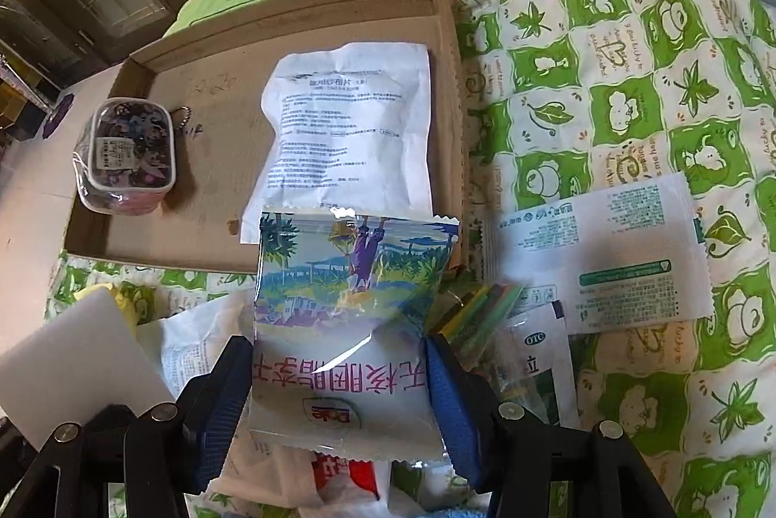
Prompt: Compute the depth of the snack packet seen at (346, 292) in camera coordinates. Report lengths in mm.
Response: 116 millimeters

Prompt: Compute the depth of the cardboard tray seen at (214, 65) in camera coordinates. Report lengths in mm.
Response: 272 millimeters

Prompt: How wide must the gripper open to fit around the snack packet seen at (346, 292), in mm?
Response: 55 millimeters

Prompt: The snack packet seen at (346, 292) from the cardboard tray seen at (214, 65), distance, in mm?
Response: 259 millimeters

